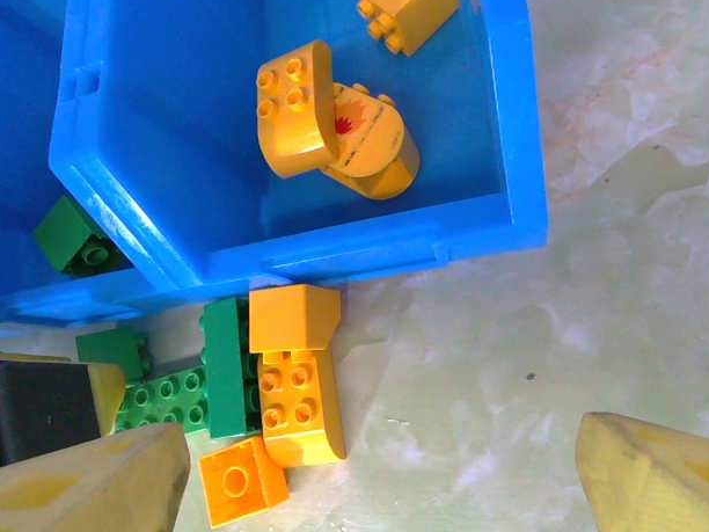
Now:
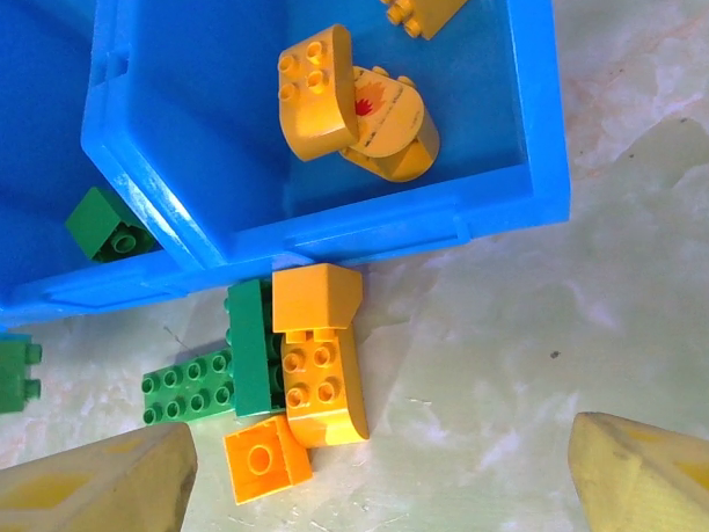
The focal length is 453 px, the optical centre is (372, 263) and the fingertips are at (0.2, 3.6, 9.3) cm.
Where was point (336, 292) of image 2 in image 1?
[314, 313]
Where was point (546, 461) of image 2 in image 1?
[521, 482]
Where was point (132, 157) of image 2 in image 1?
[103, 178]
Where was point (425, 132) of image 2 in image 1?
[405, 152]
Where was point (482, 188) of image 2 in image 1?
[461, 215]
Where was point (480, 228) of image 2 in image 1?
[458, 253]
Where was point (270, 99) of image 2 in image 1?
[248, 113]
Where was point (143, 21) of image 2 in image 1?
[116, 36]
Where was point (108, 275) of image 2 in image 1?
[78, 291]
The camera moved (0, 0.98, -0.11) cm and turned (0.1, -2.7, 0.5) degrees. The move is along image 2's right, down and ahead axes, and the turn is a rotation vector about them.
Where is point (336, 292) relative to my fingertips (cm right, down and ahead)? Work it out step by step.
Same point in image 1: (314, 313)
Lens distortion: small
Corrected for the turn = (314, 313) rotated by (-0.1, 2.7, -0.5) degrees = (336, 314)
Shift in y = 314 - 292 = 22 px
Pixels from centre = 314 - 263 = 51 px
Depth = (focal length * move down - pixels from centre * move ahead) / shift = (453 * 0.98 - 51 * (-0.11)) / 22 = (443.94 - (-5.61)) / 22 = 449.55 / 22 = 20.4 cm
Right of the camera = (x - centre x) * depth / focal length = (336 - 372) * 20.4 / 453 = -1.6 cm
Down from the camera = (y - centre y) * depth / focal length = (292 - 263) * 20.4 / 453 = 1.3 cm
From the fingertips = (right, down, depth) - fingertips = (-1.6, 1.3, 20.4) - (0.2, 3.6, 9.3) = (-1.8, -2.3, 11.1) cm
Between the fingers? no
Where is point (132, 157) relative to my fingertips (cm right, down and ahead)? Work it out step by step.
Same point in image 1: (103, 178)
Lens distortion: small
Corrected for the turn = (103, 178) rotated by (-0.1, 2.7, -0.5) degrees = (130, 183)
Shift in y = 183 - 157 = 26 px
Pixels from centre = 183 - 263 = -80 px
Depth = (focal length * move down - pixels from centre * move ahead) / shift = (453 * 0.98 - (-80) * (-0.11)) / 26 = (443.94 - 8.8) / 26 = 435.14 / 26 = 16.7 cm
Right of the camera: about -9.0 cm
Down from the camera: about -4.0 cm
From the fingertips = (right, down, depth) - fingertips = (-9.0, -4.0, 16.7) - (0.2, 3.6, 9.3) = (-9.2, -7.6, 7.4) cm
Between the fingers? no
